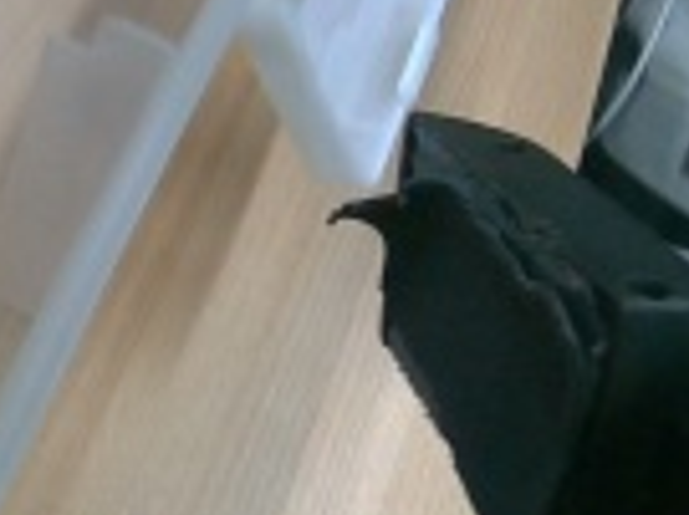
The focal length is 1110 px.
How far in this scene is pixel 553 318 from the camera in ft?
0.286

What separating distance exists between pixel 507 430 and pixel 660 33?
0.280 meters

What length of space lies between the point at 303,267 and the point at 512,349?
0.172 m

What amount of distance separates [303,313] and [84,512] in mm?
69

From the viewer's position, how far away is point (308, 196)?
10.72 inches

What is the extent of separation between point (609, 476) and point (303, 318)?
17.2 cm

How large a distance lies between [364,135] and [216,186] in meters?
0.061

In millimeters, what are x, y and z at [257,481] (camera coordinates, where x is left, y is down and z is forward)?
(19, 47, 236)

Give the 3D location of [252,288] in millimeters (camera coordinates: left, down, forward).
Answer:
(22, 7, 255)

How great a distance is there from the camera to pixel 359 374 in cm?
25.6

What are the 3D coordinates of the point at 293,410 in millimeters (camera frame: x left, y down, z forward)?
(12, 33, 246)

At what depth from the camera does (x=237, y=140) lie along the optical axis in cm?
27.1

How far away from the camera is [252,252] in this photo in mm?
259

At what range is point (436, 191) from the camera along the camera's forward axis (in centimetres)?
10.3

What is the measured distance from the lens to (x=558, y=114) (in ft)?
1.027

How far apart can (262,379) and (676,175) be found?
142 millimetres

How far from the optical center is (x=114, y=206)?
13.7 cm

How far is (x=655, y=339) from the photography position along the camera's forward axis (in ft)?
0.276
